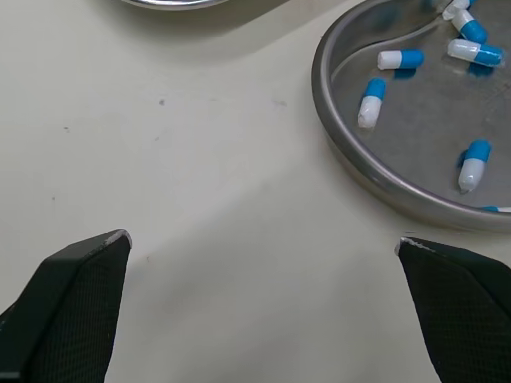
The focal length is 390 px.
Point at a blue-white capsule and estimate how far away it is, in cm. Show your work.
Location: (477, 156)
Edges: (466, 192), (481, 140)
Size in pixels = √((481 − 466)² + (192 − 140)²) = 54 px
True size ≈ 2.1 cm
Distance = focal length × true size ÷ size in pixels = 390 × 2.1 ÷ 54 = 15.2 cm
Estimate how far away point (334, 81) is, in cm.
16.0
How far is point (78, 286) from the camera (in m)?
0.070
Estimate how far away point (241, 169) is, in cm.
15.9
